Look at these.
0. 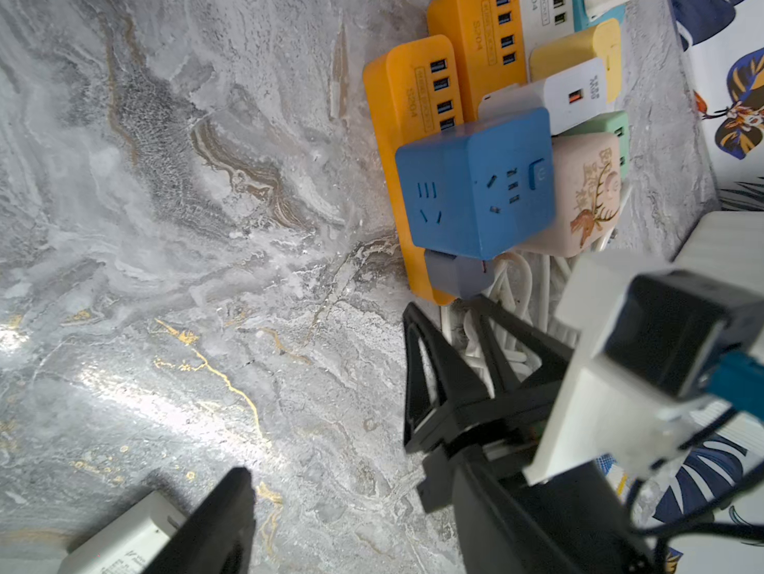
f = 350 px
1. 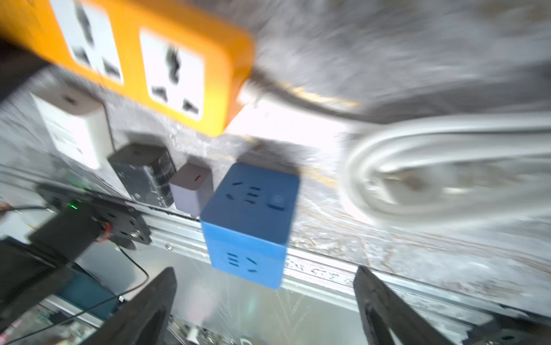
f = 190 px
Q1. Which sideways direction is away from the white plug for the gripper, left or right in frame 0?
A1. Left.

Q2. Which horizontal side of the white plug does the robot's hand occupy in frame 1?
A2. Right.

